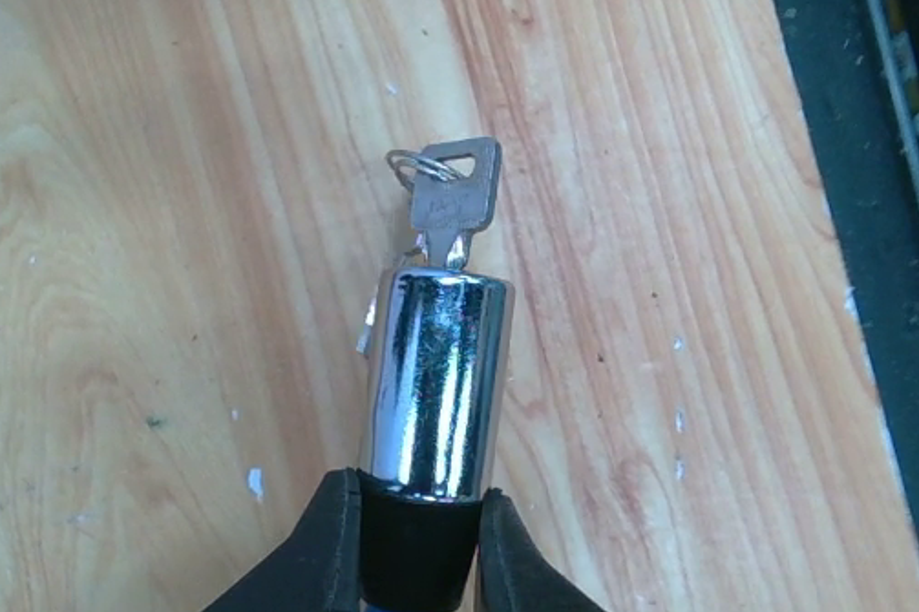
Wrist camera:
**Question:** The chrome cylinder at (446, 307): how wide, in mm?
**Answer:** 23 mm or so.

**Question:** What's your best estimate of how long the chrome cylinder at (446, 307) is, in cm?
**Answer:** My estimate is 3.9 cm.

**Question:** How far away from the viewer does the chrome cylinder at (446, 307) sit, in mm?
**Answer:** The chrome cylinder at (446, 307) sits about 131 mm away.

